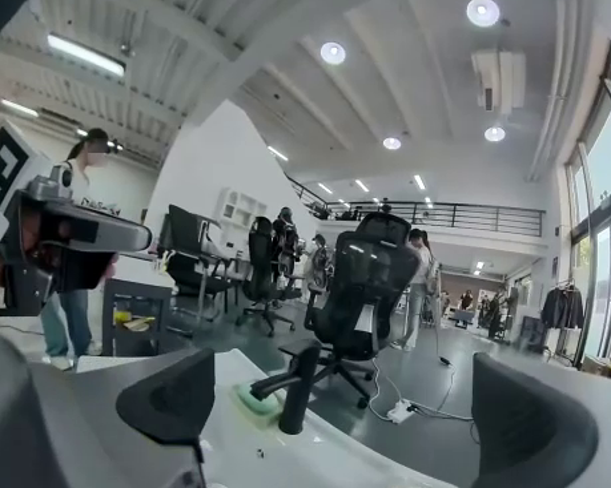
How far is the spot at column 507, row 152 from me, looking through this camera?
1) 855 cm
2) 416 cm
-> 2
I need the actual distance from the spot at column 366, row 375 to the spot at column 228, row 190, not the on-screen one.
1) 644 cm
2) 1044 cm
3) 246 cm
4) 398 cm
-> 4
Is the camera more than 560 cm away from the spot at column 417, row 311?
1) Yes
2) No
-> 2
